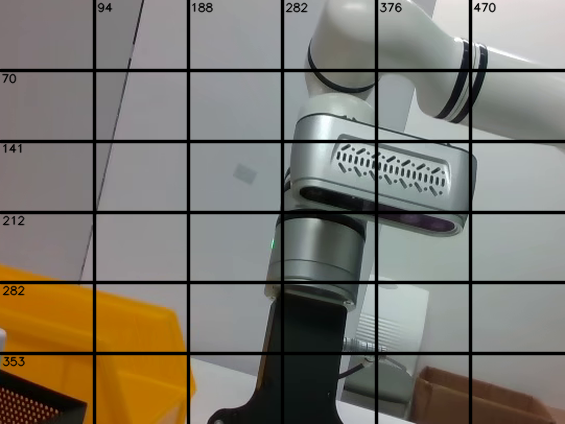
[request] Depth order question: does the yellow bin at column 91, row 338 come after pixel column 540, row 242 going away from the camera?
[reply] No
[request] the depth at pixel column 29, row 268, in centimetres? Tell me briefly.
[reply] Roughly 78.4 centimetres from the viewpoint.
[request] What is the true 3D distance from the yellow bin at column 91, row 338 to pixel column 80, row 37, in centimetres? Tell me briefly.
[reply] Roughly 47.6 centimetres in a straight line.
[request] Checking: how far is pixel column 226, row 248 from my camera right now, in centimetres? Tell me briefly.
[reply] 89.6 centimetres from the camera.
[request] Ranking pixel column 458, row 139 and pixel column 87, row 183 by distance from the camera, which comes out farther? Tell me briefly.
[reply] Looks like pixel column 458, row 139.
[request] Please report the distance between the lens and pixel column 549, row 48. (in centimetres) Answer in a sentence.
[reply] I'd say 267.7 centimetres.
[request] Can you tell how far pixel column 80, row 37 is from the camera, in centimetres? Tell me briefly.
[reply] About 77.3 centimetres from the camera.
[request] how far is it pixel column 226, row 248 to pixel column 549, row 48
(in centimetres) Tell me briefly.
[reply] 226.6 centimetres or so.
